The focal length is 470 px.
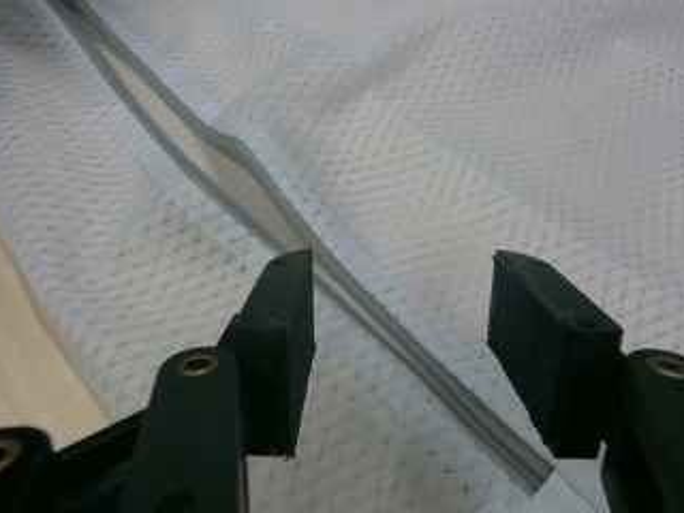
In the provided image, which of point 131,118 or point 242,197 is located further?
point 131,118

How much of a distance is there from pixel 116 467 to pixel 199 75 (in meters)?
0.214

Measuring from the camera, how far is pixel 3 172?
201mm

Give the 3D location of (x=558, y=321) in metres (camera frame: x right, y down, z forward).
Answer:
(0.035, 0.011, 0.074)

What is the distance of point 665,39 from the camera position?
25.4 cm

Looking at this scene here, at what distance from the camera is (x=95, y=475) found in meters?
0.064

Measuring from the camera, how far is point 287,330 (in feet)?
0.238

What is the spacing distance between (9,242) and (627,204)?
9.79 inches

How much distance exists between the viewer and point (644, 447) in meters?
0.058

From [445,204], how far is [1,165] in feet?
0.621

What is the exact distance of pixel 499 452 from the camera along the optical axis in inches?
5.34

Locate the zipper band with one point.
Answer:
(338, 278)

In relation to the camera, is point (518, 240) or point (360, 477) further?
point (518, 240)

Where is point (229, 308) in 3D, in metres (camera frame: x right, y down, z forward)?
(-0.039, 0.018, 0.164)

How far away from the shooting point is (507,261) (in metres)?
0.097

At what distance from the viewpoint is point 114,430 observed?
0.220 feet

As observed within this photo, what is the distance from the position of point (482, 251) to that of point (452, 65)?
0.364 feet

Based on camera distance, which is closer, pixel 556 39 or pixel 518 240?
pixel 518 240
